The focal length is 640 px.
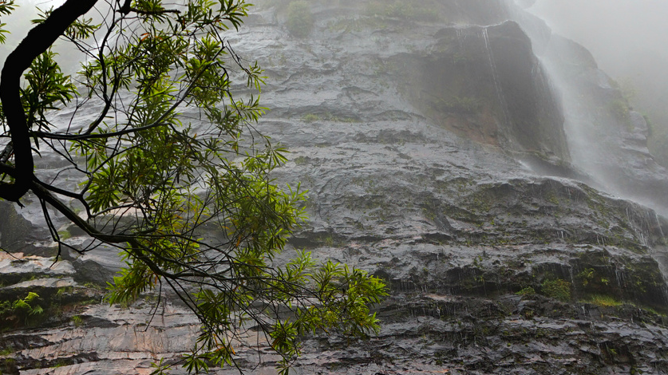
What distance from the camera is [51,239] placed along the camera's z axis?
41.7ft

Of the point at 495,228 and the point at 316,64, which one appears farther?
the point at 316,64

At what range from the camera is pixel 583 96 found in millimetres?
26827

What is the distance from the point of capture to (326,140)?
15.9 metres

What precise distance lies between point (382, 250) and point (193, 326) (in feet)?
14.2

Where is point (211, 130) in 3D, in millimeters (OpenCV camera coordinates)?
(-3213, -1465, 16335)

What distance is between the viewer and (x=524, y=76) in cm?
2013

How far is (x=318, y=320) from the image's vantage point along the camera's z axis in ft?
15.1

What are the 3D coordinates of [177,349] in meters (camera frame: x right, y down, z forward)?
(-2.48, 2.56, 9.81)

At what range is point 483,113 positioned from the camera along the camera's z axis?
19458 millimetres

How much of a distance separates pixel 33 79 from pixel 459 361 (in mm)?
9128

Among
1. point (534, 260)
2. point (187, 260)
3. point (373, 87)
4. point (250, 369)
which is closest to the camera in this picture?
point (187, 260)

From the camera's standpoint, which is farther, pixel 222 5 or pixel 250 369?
pixel 250 369

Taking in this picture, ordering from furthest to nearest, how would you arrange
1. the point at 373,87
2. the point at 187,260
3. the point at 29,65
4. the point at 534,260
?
the point at 373,87 > the point at 534,260 > the point at 187,260 > the point at 29,65

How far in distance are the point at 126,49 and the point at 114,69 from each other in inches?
12.4

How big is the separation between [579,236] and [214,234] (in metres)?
7.88

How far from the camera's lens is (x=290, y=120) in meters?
16.5

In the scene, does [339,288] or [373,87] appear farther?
[373,87]

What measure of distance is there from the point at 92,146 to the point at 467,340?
29.4ft

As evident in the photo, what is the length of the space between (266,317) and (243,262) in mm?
6952

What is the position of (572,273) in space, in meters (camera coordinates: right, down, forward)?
(4.74, 1.73, 12.99)

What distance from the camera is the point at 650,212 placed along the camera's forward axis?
57.6 ft

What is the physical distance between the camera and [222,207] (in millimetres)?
4510
